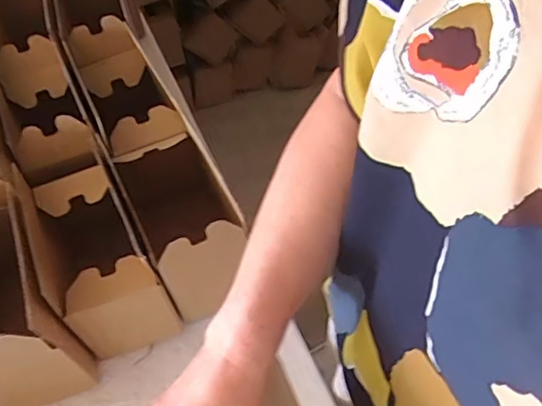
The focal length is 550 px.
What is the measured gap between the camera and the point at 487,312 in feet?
0.828

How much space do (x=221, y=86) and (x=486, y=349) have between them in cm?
158.6

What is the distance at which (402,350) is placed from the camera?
0.358m

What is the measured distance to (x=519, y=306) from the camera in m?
0.238

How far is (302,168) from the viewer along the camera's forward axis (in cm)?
40.4

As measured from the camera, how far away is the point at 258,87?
1.801 m

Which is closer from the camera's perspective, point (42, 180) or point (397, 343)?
point (397, 343)

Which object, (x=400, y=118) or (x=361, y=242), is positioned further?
(x=361, y=242)

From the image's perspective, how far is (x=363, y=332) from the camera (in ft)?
1.340

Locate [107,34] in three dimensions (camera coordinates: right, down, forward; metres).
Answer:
(-0.240, -0.250, 0.799)

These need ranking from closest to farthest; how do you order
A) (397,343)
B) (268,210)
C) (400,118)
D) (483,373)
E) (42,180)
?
(483,373), (400,118), (397,343), (268,210), (42,180)

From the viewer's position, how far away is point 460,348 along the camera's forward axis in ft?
0.935

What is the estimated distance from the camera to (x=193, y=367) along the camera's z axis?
14.87 inches

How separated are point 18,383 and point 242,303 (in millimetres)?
349

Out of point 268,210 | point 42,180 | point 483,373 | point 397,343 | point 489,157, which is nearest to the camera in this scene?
point 489,157

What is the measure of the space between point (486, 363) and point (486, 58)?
13.7 centimetres

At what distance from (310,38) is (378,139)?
1.480 metres

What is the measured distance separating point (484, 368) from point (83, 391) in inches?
20.57

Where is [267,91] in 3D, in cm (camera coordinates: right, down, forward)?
(-1.1, -36.5, 179.6)

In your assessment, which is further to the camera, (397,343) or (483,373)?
(397,343)

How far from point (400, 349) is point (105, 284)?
1.150 feet

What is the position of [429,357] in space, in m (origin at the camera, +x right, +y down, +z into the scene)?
(0.090, 0.088, 0.325)

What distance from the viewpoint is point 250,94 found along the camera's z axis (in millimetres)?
1797
